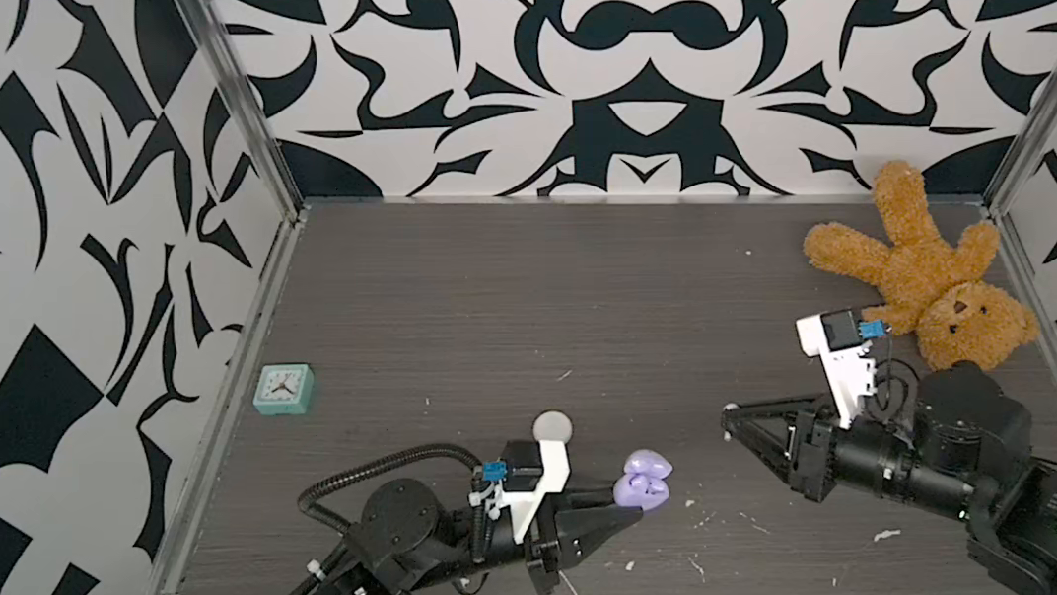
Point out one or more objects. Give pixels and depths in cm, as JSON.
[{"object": "small teal square clock", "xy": [287, 388], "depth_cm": 99.0}]
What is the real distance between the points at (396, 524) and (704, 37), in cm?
78.3
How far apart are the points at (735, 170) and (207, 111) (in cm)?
80.1
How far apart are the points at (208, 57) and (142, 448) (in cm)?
52.6
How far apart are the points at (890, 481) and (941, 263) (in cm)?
57.2
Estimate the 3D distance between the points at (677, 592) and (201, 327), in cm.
73.1
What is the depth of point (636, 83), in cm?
111.7
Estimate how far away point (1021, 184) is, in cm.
122.5
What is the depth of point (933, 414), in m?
0.499
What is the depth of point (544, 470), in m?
0.564
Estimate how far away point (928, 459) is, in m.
0.527
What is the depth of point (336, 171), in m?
1.244
